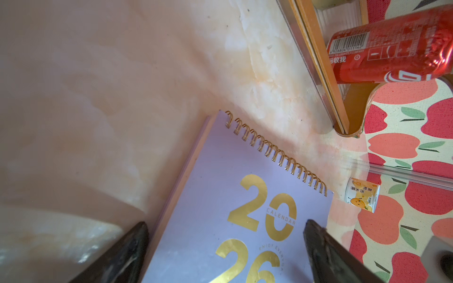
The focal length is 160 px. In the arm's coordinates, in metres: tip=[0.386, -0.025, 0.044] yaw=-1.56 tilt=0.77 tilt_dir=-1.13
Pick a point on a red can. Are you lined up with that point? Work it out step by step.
Red can: at (398, 49)
Where the gripper would land if it went straight down: (210, 216)
Gap right in the image ≈ 0.193 m
Gap up in the image ≈ 0.121 m
Image right, in the arm's axes = (cos(yaw), sin(yaw)) = (cos(-1.56), sin(-1.56)) = (0.011, -1.000)
Image up, in the arm's axes = (-sin(yaw), cos(yaw)) = (1.000, 0.011)
Move = gap right × image right + gap up × image up = 0.193 × (0.011, -1.000) + 0.121 × (1.000, 0.011) = (0.123, -0.192) m
Target = tip + move = (0.386, -0.025) + (0.123, -0.192) = (0.509, -0.217) m
Distance to move = √(0.123² + (-0.192)²) = 0.228 m
Lined up (within 0.02 m)? 0.228 ≥ 0.02, so no
